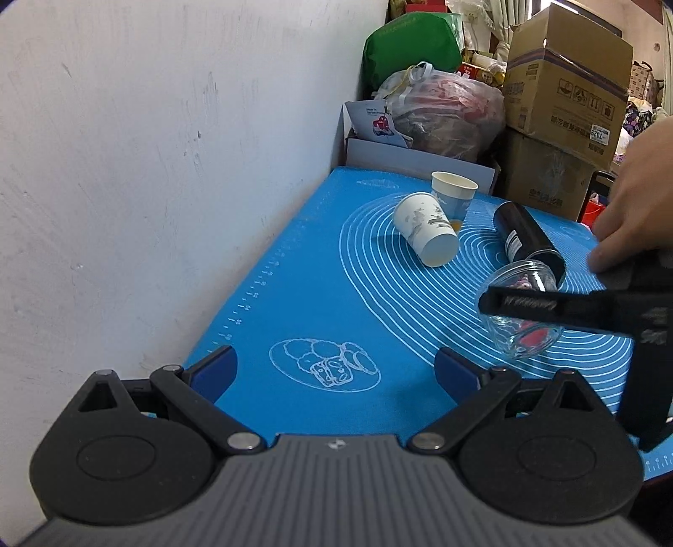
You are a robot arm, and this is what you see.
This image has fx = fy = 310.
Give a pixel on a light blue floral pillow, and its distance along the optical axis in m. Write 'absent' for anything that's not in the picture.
absent
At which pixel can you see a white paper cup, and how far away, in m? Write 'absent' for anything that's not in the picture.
(425, 229), 0.34 meters
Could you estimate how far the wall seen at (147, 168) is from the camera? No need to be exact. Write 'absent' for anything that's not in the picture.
around 0.16 meters
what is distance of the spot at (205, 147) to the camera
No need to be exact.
around 0.22 meters
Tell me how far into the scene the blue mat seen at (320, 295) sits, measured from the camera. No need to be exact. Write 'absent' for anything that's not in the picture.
around 0.29 meters
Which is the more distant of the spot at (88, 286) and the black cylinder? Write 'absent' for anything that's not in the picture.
the black cylinder
